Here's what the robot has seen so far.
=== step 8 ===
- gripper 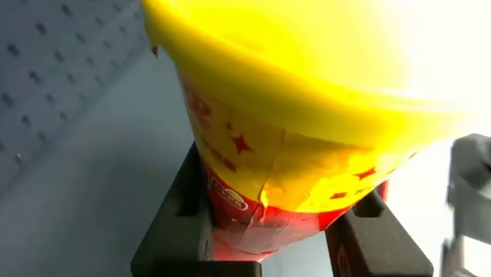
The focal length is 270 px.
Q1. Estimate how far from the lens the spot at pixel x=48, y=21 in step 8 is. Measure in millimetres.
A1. Approximately 200 millimetres.

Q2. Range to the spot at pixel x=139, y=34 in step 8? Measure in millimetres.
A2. 302 millimetres from the camera.

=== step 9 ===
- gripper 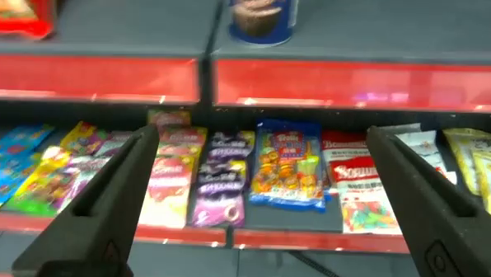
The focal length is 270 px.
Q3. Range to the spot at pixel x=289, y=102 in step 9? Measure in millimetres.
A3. The depth is 251 millimetres.

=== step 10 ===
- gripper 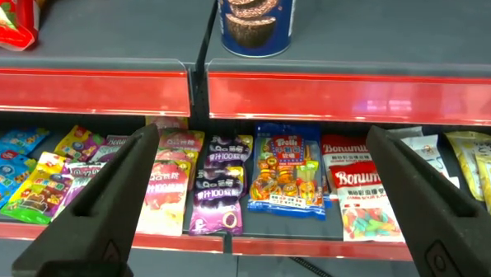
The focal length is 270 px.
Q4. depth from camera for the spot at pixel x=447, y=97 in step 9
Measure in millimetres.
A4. I'd say 244 millimetres.

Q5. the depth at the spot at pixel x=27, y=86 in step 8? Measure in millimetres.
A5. Estimated at 197 millimetres.

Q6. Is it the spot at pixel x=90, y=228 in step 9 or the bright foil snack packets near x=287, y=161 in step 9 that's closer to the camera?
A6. The spot at pixel x=90, y=228 in step 9, it seems.

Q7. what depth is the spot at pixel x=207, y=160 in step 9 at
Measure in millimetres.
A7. 645 millimetres or so.

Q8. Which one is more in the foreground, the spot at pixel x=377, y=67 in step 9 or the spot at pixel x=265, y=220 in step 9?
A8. The closer one is the spot at pixel x=377, y=67 in step 9.

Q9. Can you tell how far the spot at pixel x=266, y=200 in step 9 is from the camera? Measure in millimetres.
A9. I'd estimate 562 millimetres.

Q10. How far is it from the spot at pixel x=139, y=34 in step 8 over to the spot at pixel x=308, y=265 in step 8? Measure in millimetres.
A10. My estimate is 287 millimetres.

